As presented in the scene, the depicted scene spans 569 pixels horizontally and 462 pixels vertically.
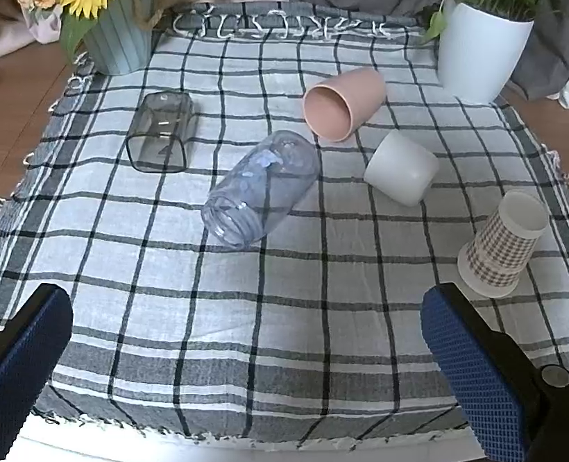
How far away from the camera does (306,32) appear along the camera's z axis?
0.672 meters

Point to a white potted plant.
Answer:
(484, 35)

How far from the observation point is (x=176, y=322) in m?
0.366

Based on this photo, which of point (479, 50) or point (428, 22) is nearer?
point (479, 50)

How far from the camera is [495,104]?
1.936ft

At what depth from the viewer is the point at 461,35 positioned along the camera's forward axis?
1.683 ft

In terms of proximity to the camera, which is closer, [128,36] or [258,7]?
[128,36]

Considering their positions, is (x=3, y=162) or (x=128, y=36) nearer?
(x=3, y=162)

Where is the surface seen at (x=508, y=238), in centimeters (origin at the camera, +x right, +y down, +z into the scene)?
(19.9, 1.3, 34.3)

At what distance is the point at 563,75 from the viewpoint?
1.844 feet

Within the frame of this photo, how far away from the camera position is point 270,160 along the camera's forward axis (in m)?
0.397

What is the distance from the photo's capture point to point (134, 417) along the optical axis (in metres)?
0.342

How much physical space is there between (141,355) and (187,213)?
162 millimetres

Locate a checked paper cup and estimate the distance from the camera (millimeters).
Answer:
(502, 243), 351 millimeters

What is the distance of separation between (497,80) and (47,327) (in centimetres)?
64.6

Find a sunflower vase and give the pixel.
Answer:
[118, 4]

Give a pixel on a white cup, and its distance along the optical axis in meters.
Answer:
(401, 170), 0.424 meters

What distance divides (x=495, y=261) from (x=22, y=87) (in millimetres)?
714

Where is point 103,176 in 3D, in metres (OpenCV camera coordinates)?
(-0.211, -0.060, 0.462)

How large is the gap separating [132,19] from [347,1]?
369 millimetres

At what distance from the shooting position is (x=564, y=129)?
578 mm

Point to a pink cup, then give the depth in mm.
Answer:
(345, 111), 513 mm

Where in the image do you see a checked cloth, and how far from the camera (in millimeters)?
(182, 305), 377 millimeters
